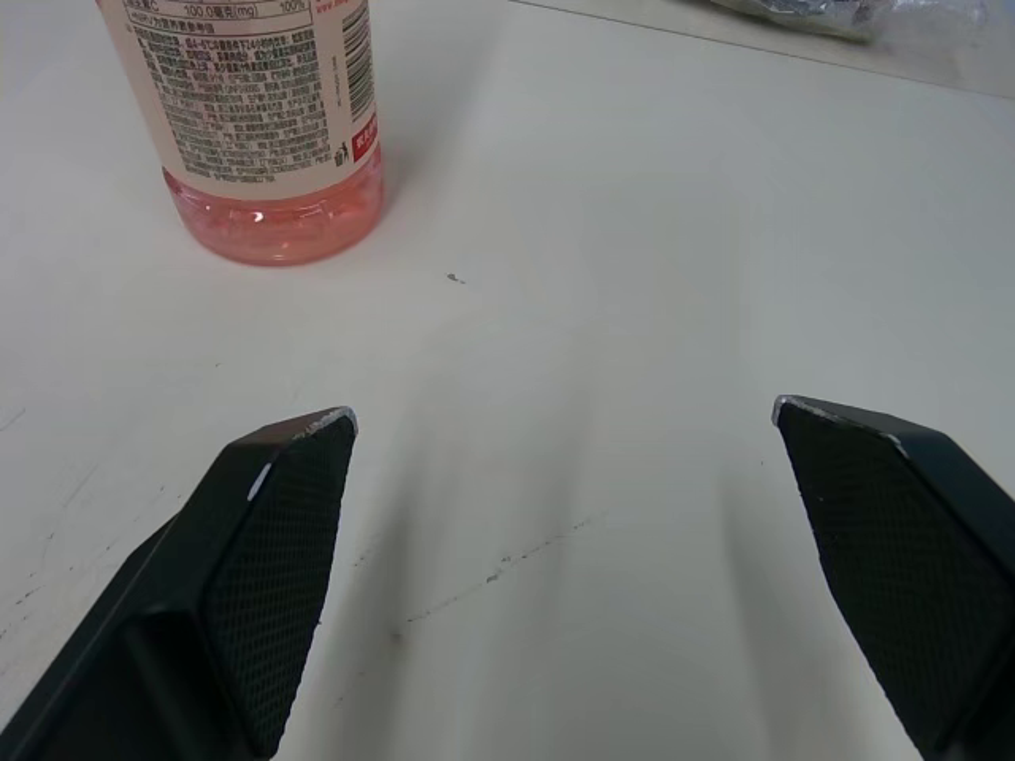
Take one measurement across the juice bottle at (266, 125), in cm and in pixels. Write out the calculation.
Physical size ≈ 5.6 cm
Endpoints: (153, 136), (376, 116)
Size in pixels = √((376 - 153)² + (136 - 116)²) = 224 px
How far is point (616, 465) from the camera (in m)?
0.151
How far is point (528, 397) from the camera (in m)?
0.161
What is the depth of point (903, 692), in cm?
7.2
